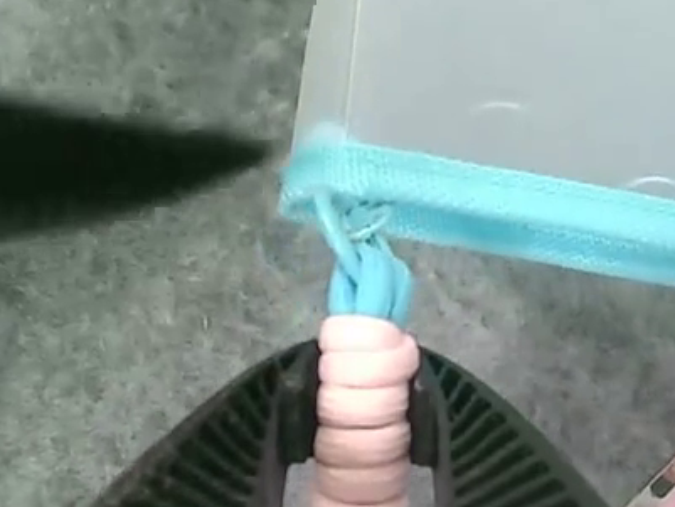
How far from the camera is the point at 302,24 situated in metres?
0.23

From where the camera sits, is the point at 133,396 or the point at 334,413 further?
the point at 133,396

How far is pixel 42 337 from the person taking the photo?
234 millimetres

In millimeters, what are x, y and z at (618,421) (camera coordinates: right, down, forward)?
(89, 54, 235)

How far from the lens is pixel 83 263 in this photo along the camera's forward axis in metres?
0.23

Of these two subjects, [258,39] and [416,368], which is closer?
[416,368]

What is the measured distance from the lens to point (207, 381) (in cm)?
23.5

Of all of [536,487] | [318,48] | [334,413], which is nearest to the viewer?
[536,487]

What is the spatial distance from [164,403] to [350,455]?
0.403 feet

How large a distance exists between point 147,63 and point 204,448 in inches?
5.98

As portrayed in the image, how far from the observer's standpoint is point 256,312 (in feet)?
0.76

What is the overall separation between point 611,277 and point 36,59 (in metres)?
0.18

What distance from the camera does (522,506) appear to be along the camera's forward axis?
9.4cm

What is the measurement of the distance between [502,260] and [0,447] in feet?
0.52

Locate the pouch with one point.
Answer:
[566,29]

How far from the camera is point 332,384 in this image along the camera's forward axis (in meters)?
0.13

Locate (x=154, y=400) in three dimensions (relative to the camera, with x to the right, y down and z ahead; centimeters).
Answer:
(-5.5, 4.4, 23.5)

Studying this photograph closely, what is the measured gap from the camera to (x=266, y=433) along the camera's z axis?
111mm
